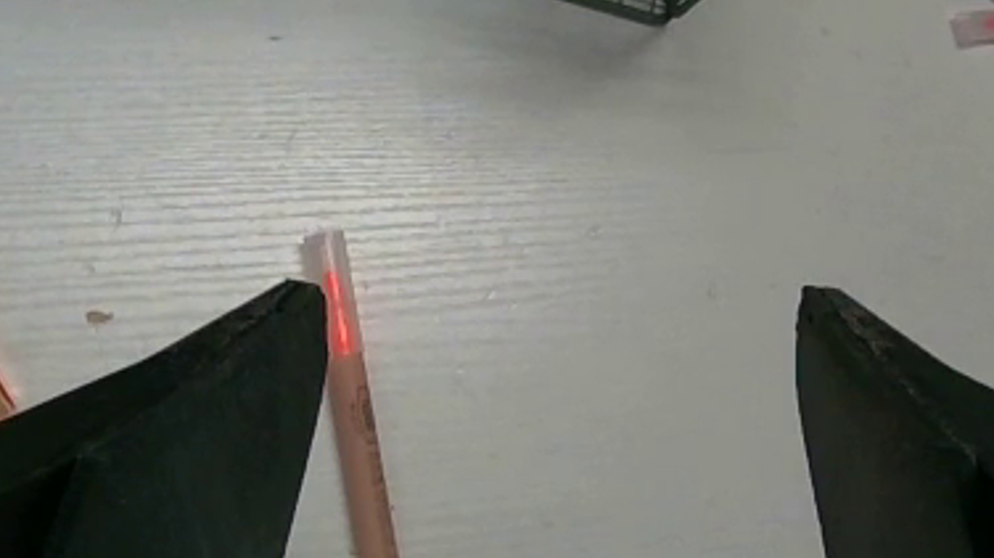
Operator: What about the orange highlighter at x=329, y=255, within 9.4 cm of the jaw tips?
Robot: nope
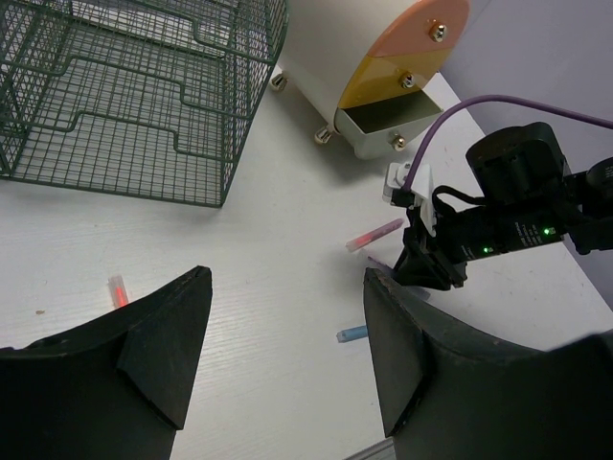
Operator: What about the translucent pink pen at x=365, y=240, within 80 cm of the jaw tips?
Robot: yep
